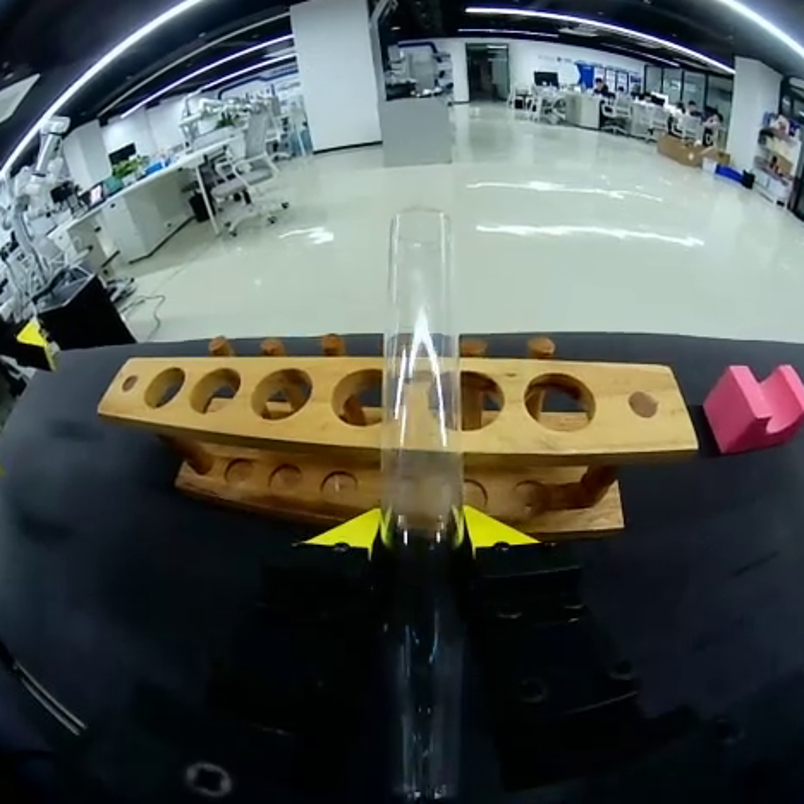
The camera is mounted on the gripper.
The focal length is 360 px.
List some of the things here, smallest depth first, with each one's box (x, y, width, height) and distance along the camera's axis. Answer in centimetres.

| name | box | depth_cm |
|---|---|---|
| wooden test tube rack | [98, 335, 598, 203] | 9.7 |
| white office chair | [211, 108, 79, 127] | 224.9 |
| white office chair | [679, 115, 24, 28] | 373.9 |
| cardboard box | [658, 134, 46, 33] | 378.2 |
| white office chair | [600, 98, 30, 38] | 439.2 |
| white desk | [565, 91, 36, 38] | 444.4 |
| white office chair | [531, 86, 27, 38] | 452.5 |
| white office chair | [524, 89, 21, 33] | 463.4 |
| white office chair | [548, 91, 19, 33] | 463.9 |

